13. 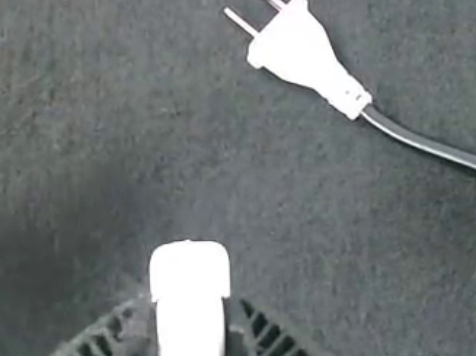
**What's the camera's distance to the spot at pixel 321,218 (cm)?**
20.2 cm.

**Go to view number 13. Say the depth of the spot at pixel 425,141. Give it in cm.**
19.8 cm.

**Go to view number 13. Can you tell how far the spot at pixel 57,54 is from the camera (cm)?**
23.5 cm.

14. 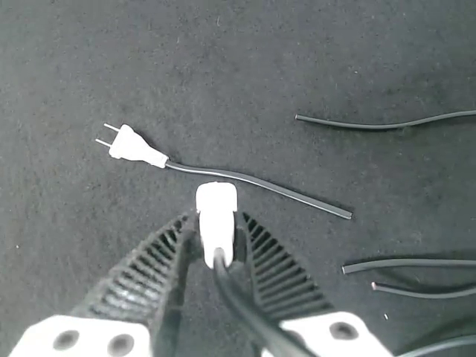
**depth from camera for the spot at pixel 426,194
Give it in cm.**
20.0 cm.

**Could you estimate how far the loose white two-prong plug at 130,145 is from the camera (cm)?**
24.0 cm.

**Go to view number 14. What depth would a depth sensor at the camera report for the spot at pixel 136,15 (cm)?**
25.5 cm.

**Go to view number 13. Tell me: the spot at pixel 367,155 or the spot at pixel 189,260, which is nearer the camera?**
The spot at pixel 189,260.

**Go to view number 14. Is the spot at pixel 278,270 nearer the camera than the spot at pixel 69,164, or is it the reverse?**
The spot at pixel 278,270.

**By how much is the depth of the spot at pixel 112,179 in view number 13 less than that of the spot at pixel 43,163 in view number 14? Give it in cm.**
3.9 cm.

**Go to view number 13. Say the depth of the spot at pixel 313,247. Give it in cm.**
20.1 cm.

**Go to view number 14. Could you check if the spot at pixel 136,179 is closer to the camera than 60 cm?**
Yes.

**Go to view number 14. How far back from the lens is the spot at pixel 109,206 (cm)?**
24.4 cm.

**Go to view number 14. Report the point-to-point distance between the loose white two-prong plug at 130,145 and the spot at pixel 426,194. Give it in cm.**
19.6 cm.

